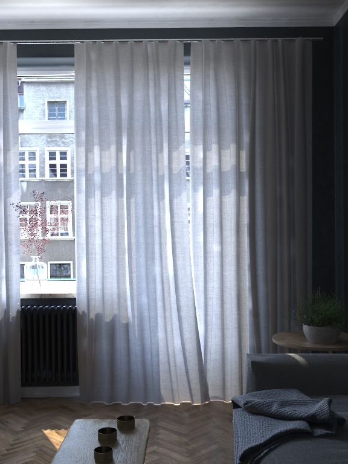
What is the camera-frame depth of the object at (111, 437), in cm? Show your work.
Edge pixels: (129, 415), (96, 462)
Actual size across the line of sight ≈ 21.1 cm
Size in pixels = sqrt((129 - 96)^2 + (462 - 415)^2) = 57 px
Focal length ≈ 540 px
Depth = focal length * actual size / size in pixels = 540 * 21.1 / 57 = 199.9 cm
